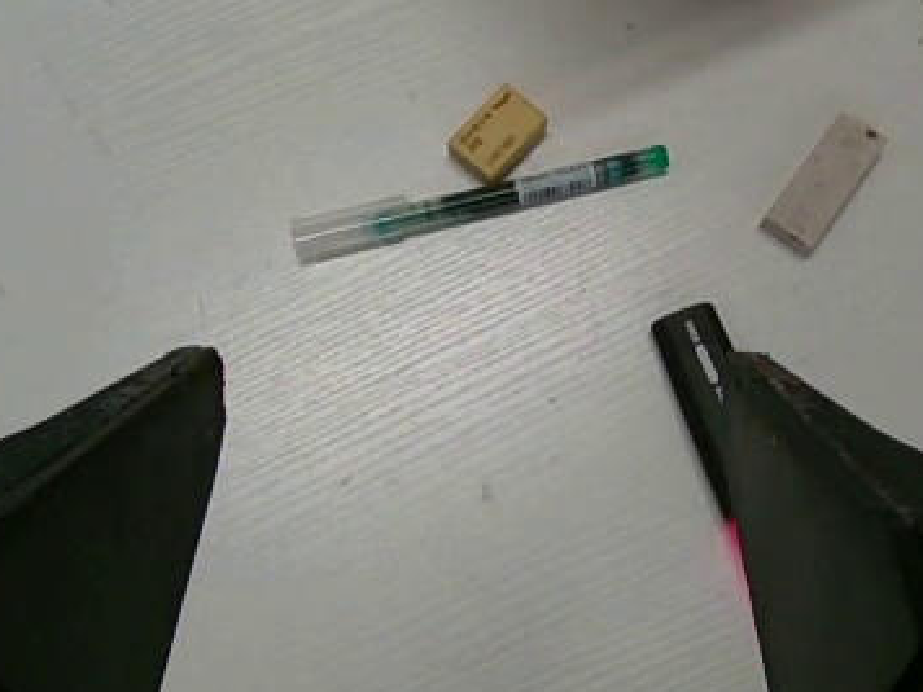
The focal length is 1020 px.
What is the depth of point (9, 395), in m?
0.358
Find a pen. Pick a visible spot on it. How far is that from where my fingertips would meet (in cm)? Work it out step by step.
Where the fingertips would meet: pixel (467, 373), depth ≈ 14.9 cm
Pen: pixel (387, 221), depth ≈ 37.2 cm
Ahead = object depth − fingertip depth = 37.2 − 14.9 = 22.3 cm
Right of the fingertips ≈ -3.7 cm
Down from the fingertips ≈ -3.0 cm
Distance = √(ahead² + right² + down²) = √(22.3² + (-3.7)² + (-3.0)²) = 22.8 cm
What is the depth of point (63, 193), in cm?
37.9
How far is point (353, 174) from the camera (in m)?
0.384
